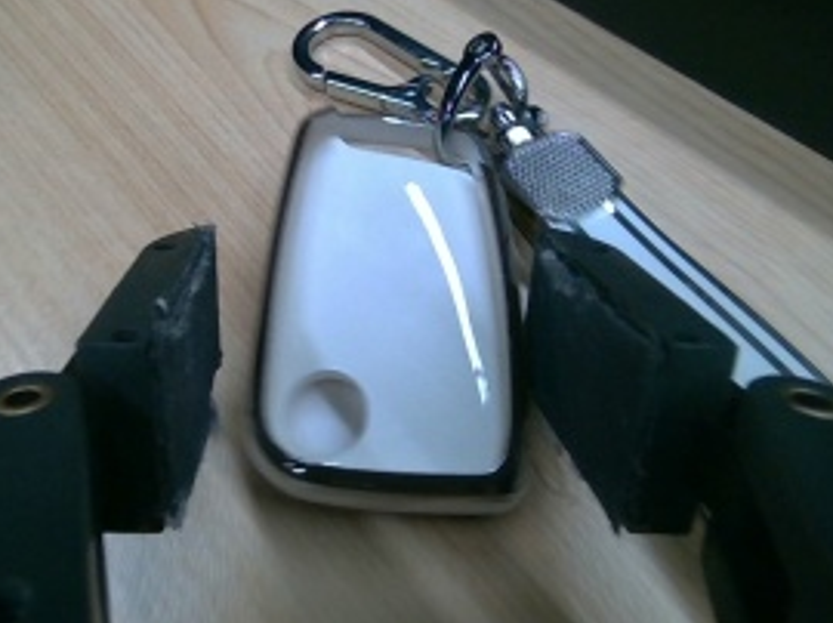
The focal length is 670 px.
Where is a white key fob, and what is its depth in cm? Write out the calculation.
Position in the image: (387, 402)
Edge pixels: (380, 505), (411, 124)
Apparent size = √((411 − 380)² + (505 − 124)²) = 382 px
Actual size ≈ 5.9 cm
Depth = focal length × actual size / apparent size = 670 × 5.9 / 382 = 10.3 cm
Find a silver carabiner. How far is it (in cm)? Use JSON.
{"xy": [405, 100], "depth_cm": 13.8}
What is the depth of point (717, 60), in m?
0.13
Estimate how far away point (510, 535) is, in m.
0.10
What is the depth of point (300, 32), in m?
0.15
